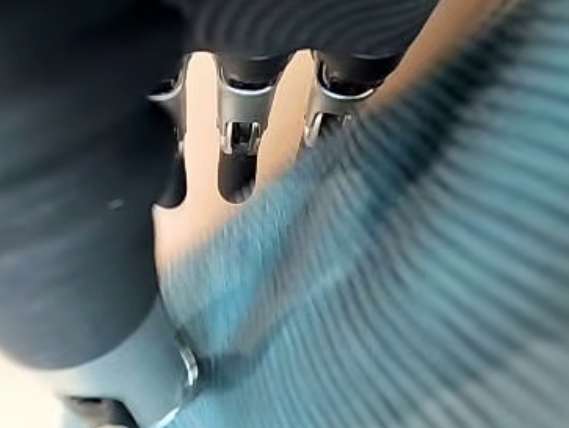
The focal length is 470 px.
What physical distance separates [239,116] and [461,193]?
7.1 cm

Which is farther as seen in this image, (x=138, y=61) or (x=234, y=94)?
(x=234, y=94)

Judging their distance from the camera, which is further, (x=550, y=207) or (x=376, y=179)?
(x=376, y=179)

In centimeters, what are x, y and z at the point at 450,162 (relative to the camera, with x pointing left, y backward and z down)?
(-3.3, -10.1, -1.0)

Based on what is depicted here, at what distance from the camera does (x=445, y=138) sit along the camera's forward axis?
108 millimetres

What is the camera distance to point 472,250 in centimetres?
8.2

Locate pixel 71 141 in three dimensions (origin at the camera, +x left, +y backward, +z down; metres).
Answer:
(0.026, -0.055, -0.009)

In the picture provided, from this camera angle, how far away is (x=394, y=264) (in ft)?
0.31

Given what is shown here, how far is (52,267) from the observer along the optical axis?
0.07 metres

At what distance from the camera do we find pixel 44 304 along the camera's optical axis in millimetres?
70

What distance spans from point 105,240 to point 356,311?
5.1 centimetres

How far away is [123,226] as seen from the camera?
0.225ft

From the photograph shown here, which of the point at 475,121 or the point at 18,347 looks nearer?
the point at 18,347

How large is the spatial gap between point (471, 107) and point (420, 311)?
49 mm

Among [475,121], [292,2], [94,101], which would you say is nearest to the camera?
[94,101]

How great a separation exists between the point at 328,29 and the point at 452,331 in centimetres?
5.3

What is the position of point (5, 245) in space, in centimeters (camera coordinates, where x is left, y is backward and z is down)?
(3.8, -5.9, 0.4)

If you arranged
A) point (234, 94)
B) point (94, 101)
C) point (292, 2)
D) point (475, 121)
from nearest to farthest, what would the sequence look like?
point (94, 101), point (292, 2), point (475, 121), point (234, 94)

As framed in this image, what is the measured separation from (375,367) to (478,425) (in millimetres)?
58

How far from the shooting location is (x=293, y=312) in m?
0.14

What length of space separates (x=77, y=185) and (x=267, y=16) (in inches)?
1.52

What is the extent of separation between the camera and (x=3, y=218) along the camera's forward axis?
0.06 metres

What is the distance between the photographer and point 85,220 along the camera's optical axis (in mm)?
63
